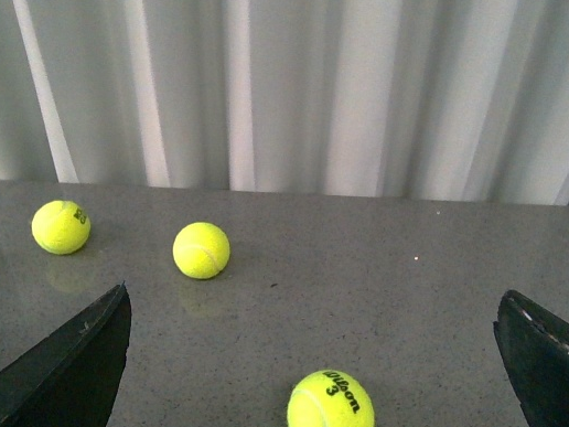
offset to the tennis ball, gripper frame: right 0.035m; down 0.224m; forward 0.122m
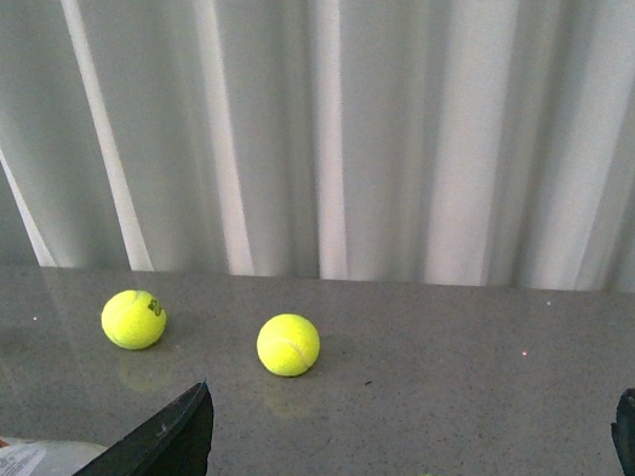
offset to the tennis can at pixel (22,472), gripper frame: left 0.242m; down 0.199m; forward 0.142m
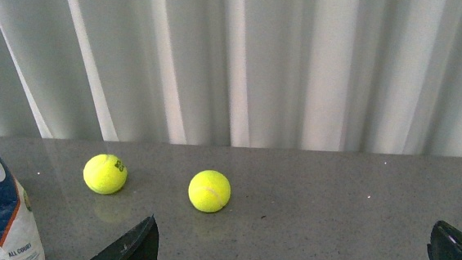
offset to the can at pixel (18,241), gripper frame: left 0.278m; down 0.191m; forward 0.184m
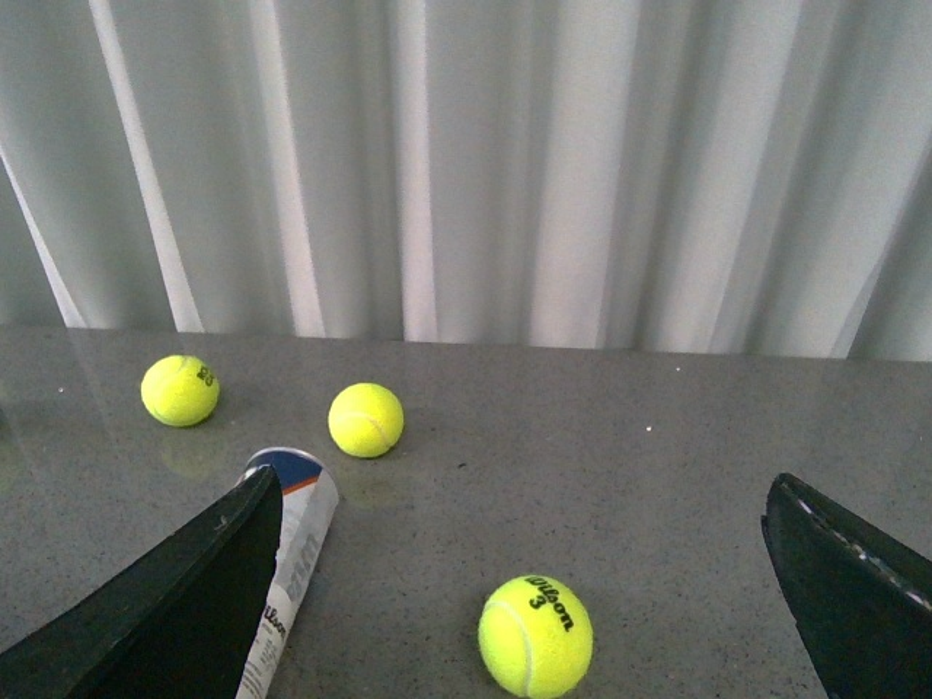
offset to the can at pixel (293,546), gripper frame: left 0.122m; down 0.229m; forward 0.190m
